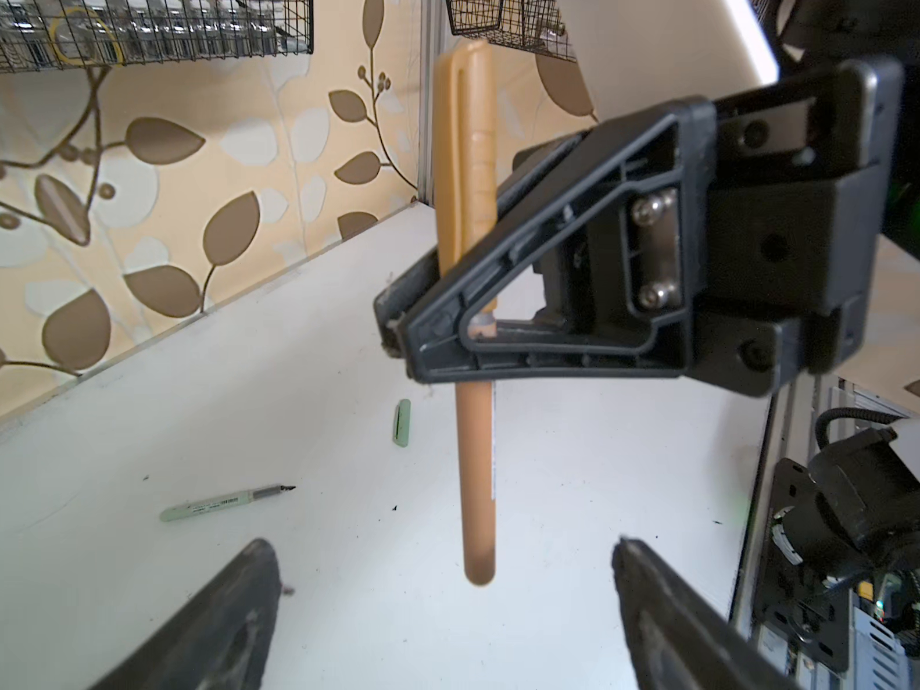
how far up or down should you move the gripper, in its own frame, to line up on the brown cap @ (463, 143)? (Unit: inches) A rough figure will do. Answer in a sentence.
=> For the arm to point straight at the brown cap @ (463, 143), its up/down shift in the gripper's frame is 3 inches up.
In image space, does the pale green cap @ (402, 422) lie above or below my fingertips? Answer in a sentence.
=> The pale green cap @ (402, 422) appears above the fingertips in the photo.
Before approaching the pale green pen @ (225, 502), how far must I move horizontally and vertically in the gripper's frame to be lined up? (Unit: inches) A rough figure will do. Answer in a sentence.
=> Aligning the claw with the pale green pen @ (225, 502) in gripper coordinates takes 9 inches left and 9 inches down.
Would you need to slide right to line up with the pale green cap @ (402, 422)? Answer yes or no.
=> no
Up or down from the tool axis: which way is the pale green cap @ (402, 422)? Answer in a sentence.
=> In the end effector's frame, the vertical direction toward the pale green cap @ (402, 422) is down.
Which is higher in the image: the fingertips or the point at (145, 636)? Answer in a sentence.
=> The fingertips are higher in the image.
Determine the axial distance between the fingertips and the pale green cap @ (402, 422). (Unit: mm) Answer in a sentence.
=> To be level with the pale green cap @ (402, 422), the gripper must still advance 309 millimetres.
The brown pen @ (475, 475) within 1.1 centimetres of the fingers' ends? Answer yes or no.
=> no
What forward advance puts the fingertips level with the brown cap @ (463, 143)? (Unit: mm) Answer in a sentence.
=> Along where the gripper points, the separation between its tips and the brown cap @ (463, 143) is 33 millimetres.
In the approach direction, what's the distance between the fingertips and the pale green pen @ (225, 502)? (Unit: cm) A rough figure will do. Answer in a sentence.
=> Ignoring sideways offset, the pale green pen @ (225, 502) is ahead of the fingertips along the tool axis by 22 centimetres.
